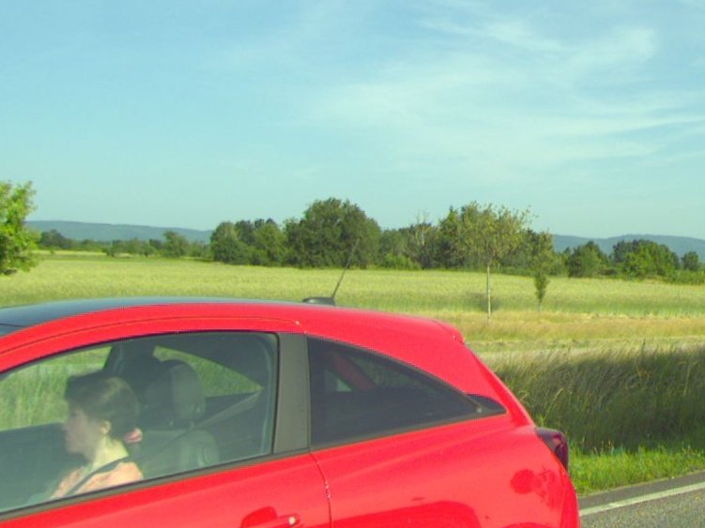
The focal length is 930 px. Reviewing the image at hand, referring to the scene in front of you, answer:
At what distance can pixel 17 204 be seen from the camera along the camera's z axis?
26197 mm

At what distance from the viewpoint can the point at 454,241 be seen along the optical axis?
3304 centimetres

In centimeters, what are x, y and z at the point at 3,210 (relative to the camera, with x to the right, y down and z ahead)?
(-907, -132, 2614)

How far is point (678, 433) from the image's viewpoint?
9825 mm

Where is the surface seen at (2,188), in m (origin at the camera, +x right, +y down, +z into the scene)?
(-9.26, -1.94, 26.68)

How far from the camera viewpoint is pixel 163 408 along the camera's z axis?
3.70 meters

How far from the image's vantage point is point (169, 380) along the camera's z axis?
336cm

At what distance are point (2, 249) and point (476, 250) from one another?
49.8 feet

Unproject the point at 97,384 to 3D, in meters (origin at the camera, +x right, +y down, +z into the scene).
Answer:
(-0.71, 0.33, 2.75)

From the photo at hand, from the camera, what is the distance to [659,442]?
925cm

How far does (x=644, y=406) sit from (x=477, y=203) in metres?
21.2

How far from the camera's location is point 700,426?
10645 mm

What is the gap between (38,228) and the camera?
27.1 metres

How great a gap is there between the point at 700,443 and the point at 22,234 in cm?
2162

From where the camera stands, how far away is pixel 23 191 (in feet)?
88.2
